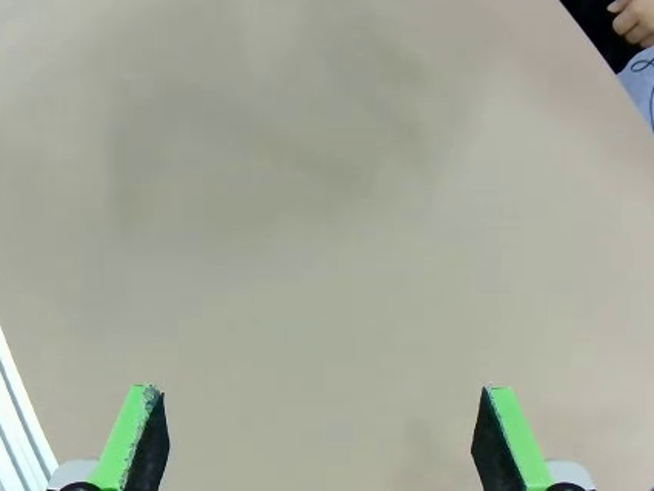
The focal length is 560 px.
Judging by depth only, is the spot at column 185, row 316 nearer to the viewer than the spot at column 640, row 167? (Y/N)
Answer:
Y
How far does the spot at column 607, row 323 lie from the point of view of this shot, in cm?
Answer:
approx. 42.4 centimetres
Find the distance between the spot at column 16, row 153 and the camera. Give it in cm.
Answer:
approx. 41.6 centimetres
